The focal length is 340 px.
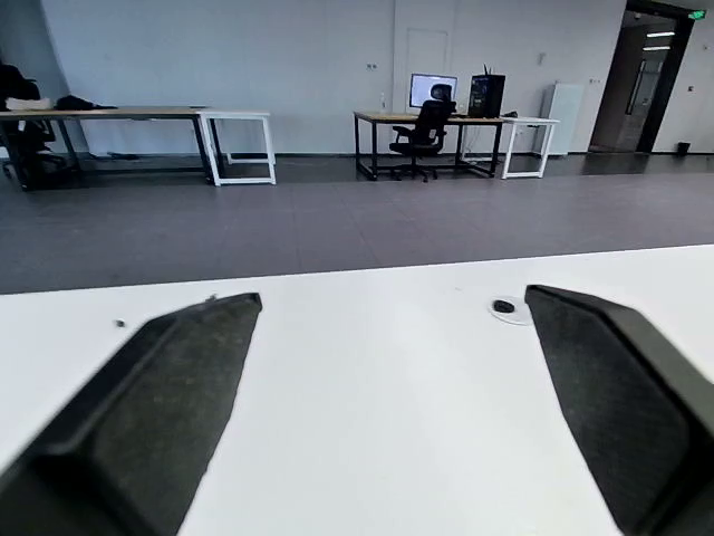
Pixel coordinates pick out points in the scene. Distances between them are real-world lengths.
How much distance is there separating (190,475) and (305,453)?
0.218 metres

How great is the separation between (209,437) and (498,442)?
259 millimetres

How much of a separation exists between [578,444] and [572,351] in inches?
0.81

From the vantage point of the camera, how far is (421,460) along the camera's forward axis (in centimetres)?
25.7

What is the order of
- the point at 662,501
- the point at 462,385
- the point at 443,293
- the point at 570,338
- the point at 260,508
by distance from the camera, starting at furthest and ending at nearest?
the point at 443,293 > the point at 462,385 > the point at 260,508 > the point at 570,338 > the point at 662,501

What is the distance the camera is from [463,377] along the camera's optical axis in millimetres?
335

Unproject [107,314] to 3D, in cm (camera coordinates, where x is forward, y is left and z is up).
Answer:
(41.7, 32.4, -3.5)

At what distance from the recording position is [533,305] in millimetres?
93

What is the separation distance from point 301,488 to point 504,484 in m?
0.144

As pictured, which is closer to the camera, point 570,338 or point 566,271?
point 570,338

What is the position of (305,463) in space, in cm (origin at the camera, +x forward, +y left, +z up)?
(25.3, 4.9, -13.4)

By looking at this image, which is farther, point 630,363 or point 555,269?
point 555,269

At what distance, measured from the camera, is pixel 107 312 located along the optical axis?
41.9 centimetres

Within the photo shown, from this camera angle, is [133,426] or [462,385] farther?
[462,385]

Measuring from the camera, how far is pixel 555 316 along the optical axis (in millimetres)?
83

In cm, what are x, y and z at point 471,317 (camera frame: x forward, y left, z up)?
(42.7, -12.8, -4.1)

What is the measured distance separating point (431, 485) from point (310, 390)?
0.436 feet

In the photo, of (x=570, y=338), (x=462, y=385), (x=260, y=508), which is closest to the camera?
(x=570, y=338)

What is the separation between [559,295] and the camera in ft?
0.269

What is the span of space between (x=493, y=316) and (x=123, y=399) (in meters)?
0.426

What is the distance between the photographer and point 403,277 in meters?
0.514

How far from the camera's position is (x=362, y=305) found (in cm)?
44.4

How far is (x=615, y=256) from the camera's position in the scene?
602mm
